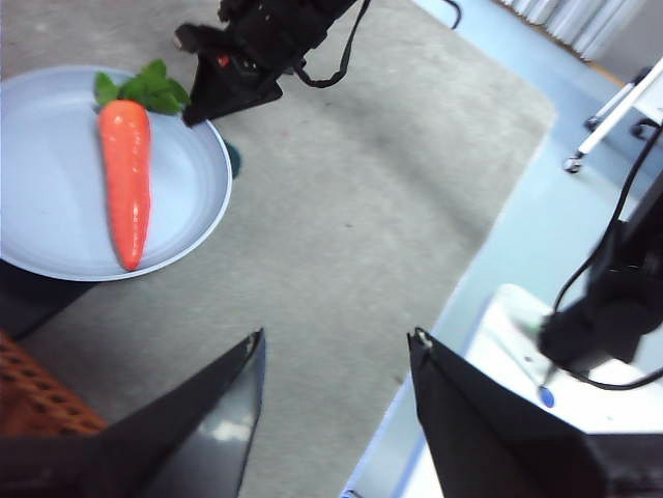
Input: Panning which way, right or left, would be a mistake if you want the carrot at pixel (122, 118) centred in the shot?
Output: Right
Input: If you counted objects on each side of the photo's vertical midline, which side's count, left or right, would leave out the carrot?
Output: Right
